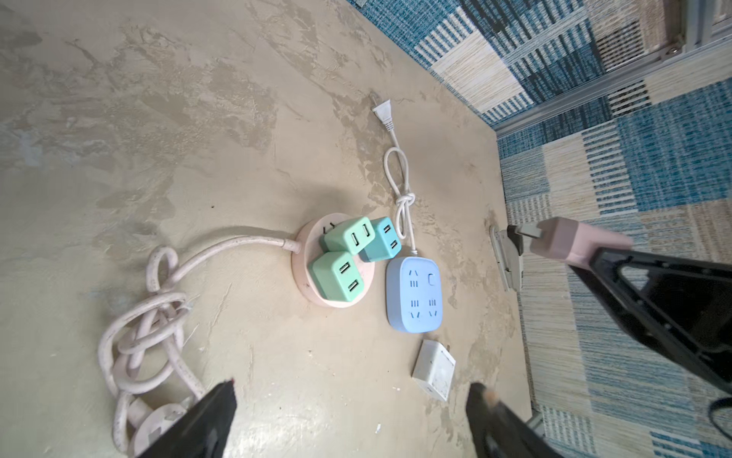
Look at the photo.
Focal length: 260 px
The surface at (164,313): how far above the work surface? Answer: 2.3 centimeters
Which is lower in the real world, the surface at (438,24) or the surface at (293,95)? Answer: The surface at (293,95)
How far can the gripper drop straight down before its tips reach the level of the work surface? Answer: 18.4 centimeters
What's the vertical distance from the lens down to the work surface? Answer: 26.5 centimeters
